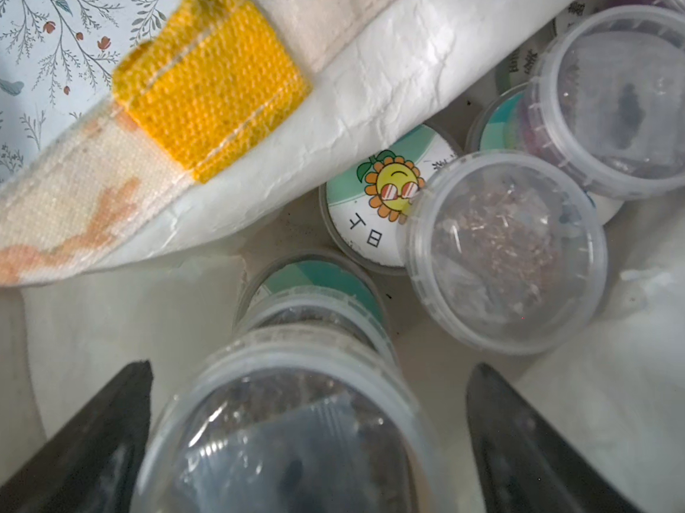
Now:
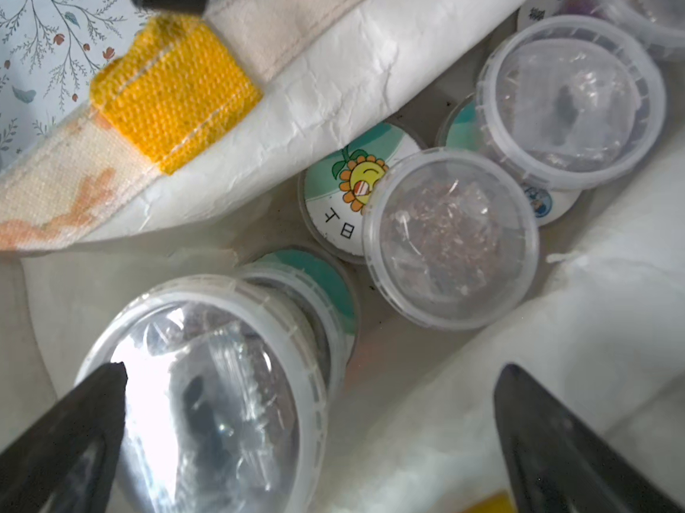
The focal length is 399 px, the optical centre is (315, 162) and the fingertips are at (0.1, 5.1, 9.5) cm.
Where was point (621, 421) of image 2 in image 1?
out of view
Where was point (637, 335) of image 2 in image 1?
out of view
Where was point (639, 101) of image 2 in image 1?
out of view
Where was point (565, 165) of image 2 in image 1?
[631, 171]
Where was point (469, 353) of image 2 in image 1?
[537, 382]
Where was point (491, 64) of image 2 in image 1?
[548, 58]
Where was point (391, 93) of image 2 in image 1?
[444, 87]
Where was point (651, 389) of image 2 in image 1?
out of view
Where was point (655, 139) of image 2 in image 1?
out of view
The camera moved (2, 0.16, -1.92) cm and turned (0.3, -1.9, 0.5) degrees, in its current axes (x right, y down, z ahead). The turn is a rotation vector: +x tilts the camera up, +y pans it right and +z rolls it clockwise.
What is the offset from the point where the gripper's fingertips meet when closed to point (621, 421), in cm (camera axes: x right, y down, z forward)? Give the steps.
Same point in image 1: out of view, so can't triangulate
Depth by eye ≈ 10.7 cm
Right of the camera ≈ 8.2 cm
Down from the camera ≈ 6.5 cm
Offset = (right, down, depth) - fingertips = (8.2, 6.5, 10.7) - (0.1, 5.1, 9.5) = (8.1, 1.4, 1.2) cm
Between the fingers? no
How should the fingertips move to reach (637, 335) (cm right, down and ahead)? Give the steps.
Same point in image 1: out of view, so can't triangulate
Depth by eye ≈ 11.7 cm
Right of the camera ≈ 9.5 cm
Down from the camera ≈ 4.8 cm
Offset = (right, down, depth) - fingertips = (9.5, 4.8, 11.7) - (0.1, 5.1, 9.5) = (9.4, -0.3, 2.2) cm
Between the fingers? no
